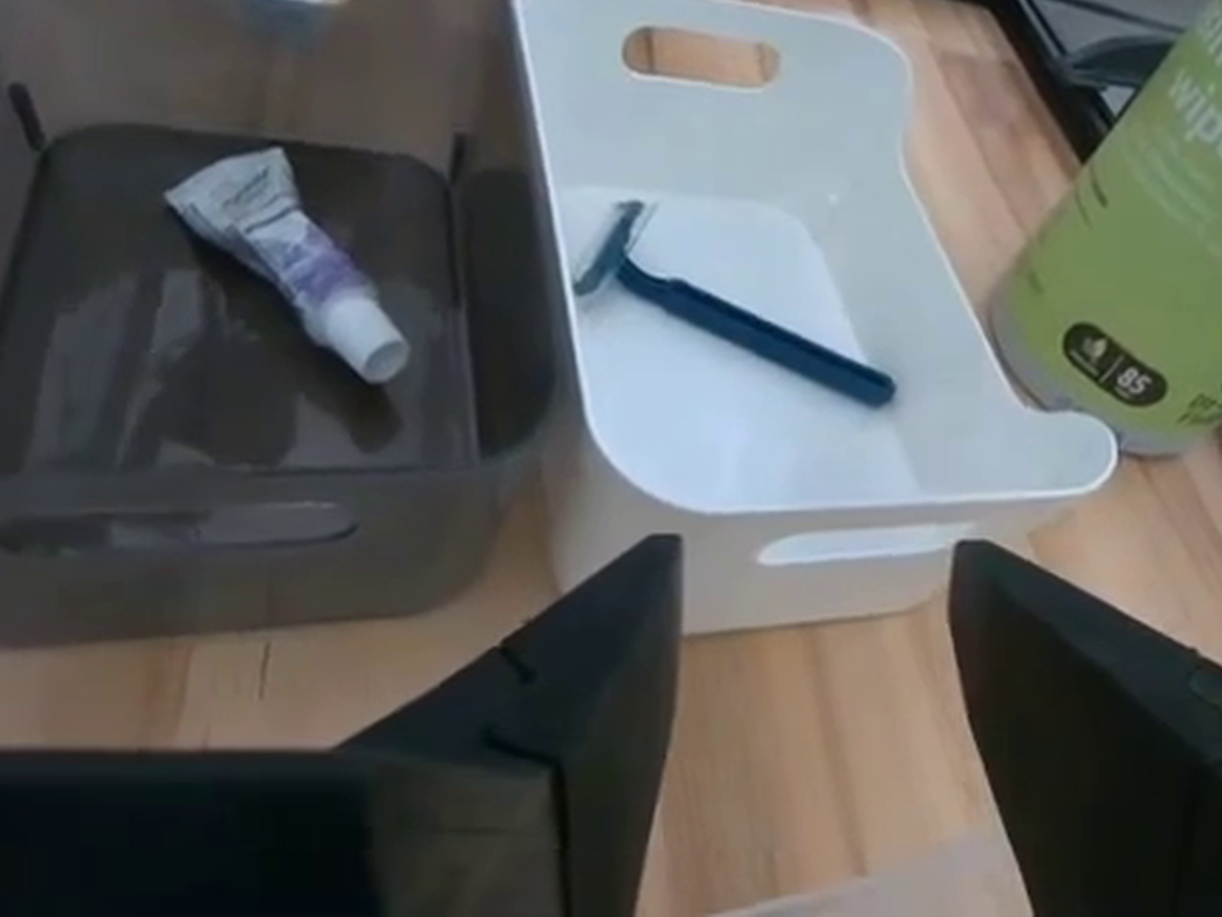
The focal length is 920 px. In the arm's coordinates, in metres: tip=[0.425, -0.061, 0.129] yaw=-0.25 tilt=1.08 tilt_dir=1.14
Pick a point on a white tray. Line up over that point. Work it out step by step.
White tray: at (986, 466)
Where the gripper would land: (603, 860)
Offset right in the picture ≈ 0.094 m
Offset up in the picture ≈ 0.105 m
Picture right, in the arm's axes = (cos(yaw), sin(yaw)) = (cos(-0.25), sin(-0.25)) = (0.969, -0.247)
Picture up, in the arm's axes = (-sin(yaw), cos(yaw)) = (0.247, 0.969)
Move = offset right × picture right + offset up × picture up = 0.094 × (0.969, -0.247) + 0.105 × (0.247, 0.969) = (0.117, 0.079) m
New position = tip + move = (0.425, -0.061) + (0.117, 0.079) = (0.542, 0.018) m
Distance to move = √(0.117² + 0.079²) = 0.141 m
Lined up before the move (within 0.02 m)? 0.141 ≥ 0.02, so no
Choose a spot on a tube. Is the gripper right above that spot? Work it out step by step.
Tube: at (277, 258)
Where the gripper would land: (603, 860)
Offset right in the picture ≈ -0.111 m
Offset up in the picture ≈ 0.137 m
Picture right, in the arm's axes = (cos(yaw), sin(yaw)) = (cos(-0.25), sin(-0.25)) = (0.969, -0.247)
Picture up, in the arm's axes = (-sin(yaw), cos(yaw)) = (0.247, 0.969)
Move = offset right × picture right + offset up × picture up = -0.111 × (0.969, -0.247) + 0.137 × (0.247, 0.969) = (-0.074, 0.160) m
New position = tip + move = (0.425, -0.061) + (-0.074, 0.160) = (0.351, 0.099) m
Distance to move = √((-0.074)² + 0.160²) = 0.176 m
Lined up (within 0.02 m)? 0.176 ≥ 0.02, so no
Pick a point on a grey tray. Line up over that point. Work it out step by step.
Grey tray: at (23, 512)
Where the gripper would land: (603, 860)
Offset right in the picture ≈ -0.113 m
Offset up in the picture ≈ 0.026 m
Picture right, in the arm's axes = (cos(yaw), sin(yaw)) = (cos(-0.25), sin(-0.25)) = (0.969, -0.247)
Picture up, in the arm's axes = (-sin(yaw), cos(yaw)) = (0.247, 0.969)
Move = offset right × picture right + offset up × picture up = -0.113 × (0.969, -0.247) + 0.026 × (0.247, 0.969) = (-0.103, 0.053) m
New position = tip + move = (0.425, -0.061) + (-0.103, 0.053) = (0.322, -0.008) m
Distance to move = √((-0.103)² + 0.053²) = 0.116 m
Lined up before the move (within 0.02 m)? 0.116 ≥ 0.02, so no
